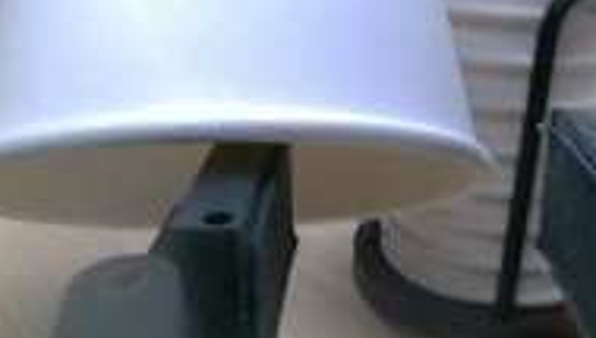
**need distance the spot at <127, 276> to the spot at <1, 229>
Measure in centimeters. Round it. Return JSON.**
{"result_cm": 27}

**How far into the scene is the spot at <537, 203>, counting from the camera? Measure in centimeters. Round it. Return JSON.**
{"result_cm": 22}

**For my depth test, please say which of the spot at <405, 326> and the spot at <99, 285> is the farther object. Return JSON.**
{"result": "spot at <405, 326>"}

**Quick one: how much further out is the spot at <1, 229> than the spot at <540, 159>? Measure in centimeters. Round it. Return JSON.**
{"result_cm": 11}

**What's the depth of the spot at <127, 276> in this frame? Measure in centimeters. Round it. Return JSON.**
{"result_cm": 7}

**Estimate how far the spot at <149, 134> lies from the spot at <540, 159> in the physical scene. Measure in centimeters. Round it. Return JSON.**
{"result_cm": 16}

